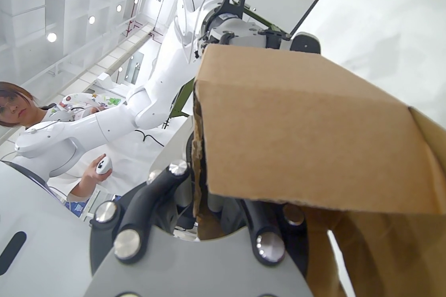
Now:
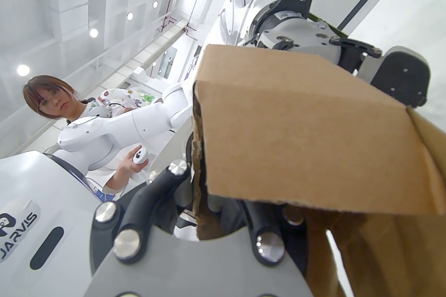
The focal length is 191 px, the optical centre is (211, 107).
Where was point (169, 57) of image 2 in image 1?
[135, 62]
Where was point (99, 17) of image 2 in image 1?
[57, 21]
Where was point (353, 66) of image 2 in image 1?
hidden
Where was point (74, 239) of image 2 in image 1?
[39, 243]
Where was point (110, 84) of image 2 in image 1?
[72, 91]
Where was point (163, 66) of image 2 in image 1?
[130, 71]
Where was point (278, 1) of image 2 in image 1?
[220, 6]
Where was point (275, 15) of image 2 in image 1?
[219, 16]
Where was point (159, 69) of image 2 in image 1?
[126, 75]
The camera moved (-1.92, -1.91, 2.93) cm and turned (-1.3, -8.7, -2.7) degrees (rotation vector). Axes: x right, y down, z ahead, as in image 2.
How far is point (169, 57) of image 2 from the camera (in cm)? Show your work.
In image 1: (135, 62)
Lens distortion: small
Corrected for the turn = (135, 62) rotated by (1.3, 8.7, 2.7) degrees = (169, 57)
Parallax in x = 169 - 169 = 0 px, too small to triangulate
Depth ≈ 605.8 cm
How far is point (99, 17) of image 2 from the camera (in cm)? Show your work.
In image 1: (57, 21)
Lens distortion: too large to triangulate
Depth ≈ 452.1 cm
